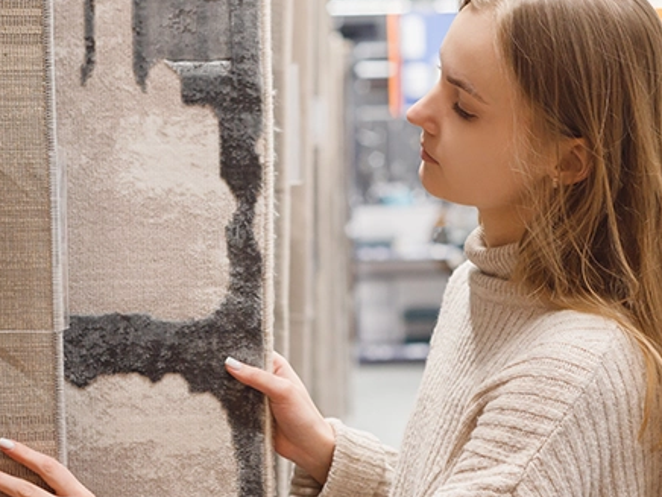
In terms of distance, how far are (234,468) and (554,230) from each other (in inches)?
15.9

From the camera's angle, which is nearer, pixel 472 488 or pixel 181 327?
pixel 472 488

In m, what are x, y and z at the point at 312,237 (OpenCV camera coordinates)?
(-0.04, -0.02, 3.06)

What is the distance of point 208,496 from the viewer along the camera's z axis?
1.29 meters

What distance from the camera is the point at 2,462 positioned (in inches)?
45.5

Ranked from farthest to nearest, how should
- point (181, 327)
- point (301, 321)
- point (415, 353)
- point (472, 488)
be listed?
point (415, 353) → point (301, 321) → point (181, 327) → point (472, 488)

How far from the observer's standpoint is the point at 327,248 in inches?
185

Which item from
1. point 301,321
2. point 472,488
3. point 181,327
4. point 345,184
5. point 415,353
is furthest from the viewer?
point 415,353

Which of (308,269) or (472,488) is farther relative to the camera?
(308,269)

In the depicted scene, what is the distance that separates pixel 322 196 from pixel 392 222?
6.75 m

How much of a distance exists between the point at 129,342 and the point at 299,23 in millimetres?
1604

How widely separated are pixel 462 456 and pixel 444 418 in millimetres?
158

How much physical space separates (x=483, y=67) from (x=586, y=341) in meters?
0.30

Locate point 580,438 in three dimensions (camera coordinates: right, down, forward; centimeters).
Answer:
(22, 17, 110)

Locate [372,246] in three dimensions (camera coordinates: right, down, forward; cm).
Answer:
(35, -1, 1073)

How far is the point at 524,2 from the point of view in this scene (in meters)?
1.24

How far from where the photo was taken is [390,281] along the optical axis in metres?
10.8

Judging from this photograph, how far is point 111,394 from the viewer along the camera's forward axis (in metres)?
1.29

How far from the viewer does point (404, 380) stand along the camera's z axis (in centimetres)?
953

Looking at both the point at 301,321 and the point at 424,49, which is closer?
the point at 301,321

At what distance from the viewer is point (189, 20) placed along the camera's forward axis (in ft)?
4.23

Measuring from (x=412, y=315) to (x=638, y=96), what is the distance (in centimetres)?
942

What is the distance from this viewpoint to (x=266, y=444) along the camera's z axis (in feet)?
4.23
